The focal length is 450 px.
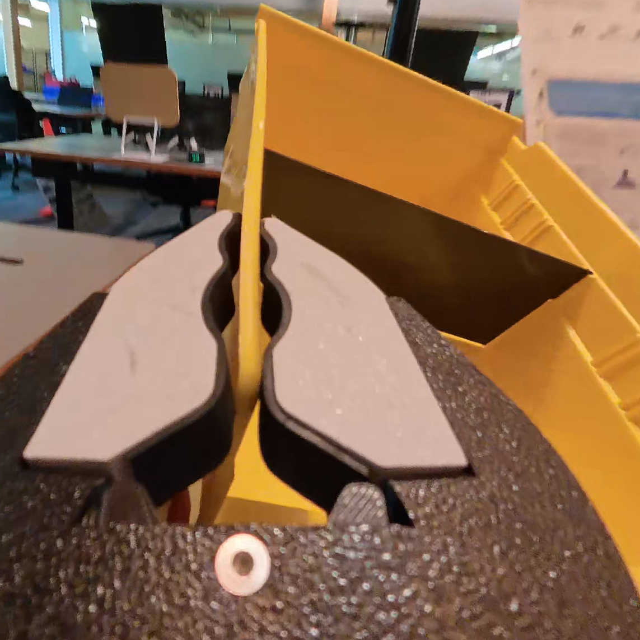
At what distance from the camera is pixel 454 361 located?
8.5 cm

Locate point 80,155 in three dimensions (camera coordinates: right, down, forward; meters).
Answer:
(-1.026, -0.706, 1.704)

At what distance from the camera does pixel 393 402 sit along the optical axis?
7.7 cm

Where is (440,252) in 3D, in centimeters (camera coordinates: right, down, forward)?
(6.0, -3.9, 24.7)

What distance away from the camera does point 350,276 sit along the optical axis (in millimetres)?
101

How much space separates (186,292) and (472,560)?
6.3cm

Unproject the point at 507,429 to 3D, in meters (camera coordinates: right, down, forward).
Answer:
(0.027, 0.015, 0.076)

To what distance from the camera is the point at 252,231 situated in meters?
0.119

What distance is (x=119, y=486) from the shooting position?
60 millimetres

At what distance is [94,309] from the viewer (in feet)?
0.275

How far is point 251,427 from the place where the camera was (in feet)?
0.616

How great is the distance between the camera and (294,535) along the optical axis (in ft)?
0.183

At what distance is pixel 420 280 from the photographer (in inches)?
10.16
